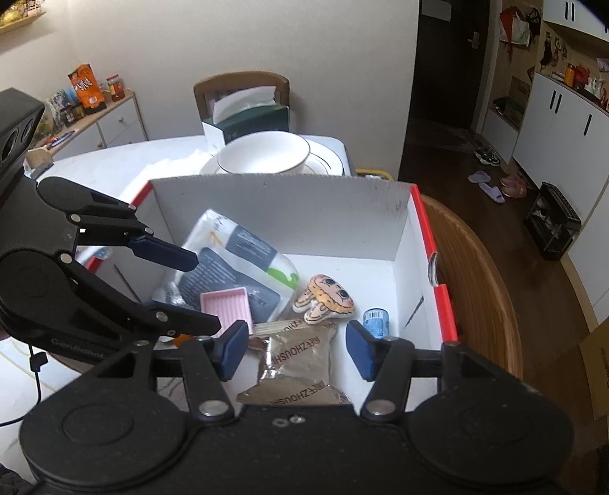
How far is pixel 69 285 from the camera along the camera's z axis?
0.10 meters

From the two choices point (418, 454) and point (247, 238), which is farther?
point (247, 238)

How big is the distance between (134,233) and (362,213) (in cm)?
20.6

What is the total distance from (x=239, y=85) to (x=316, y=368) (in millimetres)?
1163

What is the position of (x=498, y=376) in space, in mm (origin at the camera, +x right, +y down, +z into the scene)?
(57, 33, 61)

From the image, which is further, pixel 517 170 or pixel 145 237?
pixel 517 170

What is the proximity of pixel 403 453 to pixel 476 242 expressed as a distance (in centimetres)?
32.0

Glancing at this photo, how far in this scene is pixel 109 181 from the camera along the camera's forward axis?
0.50 meters

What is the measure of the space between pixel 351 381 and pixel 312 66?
114.3 centimetres

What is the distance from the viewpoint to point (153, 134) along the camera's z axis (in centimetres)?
123.6

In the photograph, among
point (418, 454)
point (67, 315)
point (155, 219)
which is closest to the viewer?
point (418, 454)

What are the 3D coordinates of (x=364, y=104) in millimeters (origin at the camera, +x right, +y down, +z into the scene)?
(282, -659, 1053)

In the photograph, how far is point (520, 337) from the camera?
0.97m

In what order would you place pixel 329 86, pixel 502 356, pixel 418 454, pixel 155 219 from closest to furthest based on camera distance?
1. pixel 418 454
2. pixel 502 356
3. pixel 155 219
4. pixel 329 86

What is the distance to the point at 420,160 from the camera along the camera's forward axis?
76.21 inches

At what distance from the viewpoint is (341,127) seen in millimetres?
1147

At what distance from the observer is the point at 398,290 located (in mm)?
281

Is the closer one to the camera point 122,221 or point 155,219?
point 122,221

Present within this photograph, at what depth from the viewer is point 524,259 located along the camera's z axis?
1.27 meters

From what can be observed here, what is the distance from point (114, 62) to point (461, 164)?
244.1cm

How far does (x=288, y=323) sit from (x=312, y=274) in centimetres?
8.0

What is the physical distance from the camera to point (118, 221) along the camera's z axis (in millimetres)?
166

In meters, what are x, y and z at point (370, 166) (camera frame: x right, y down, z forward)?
(0.349, -0.449, 1.286)
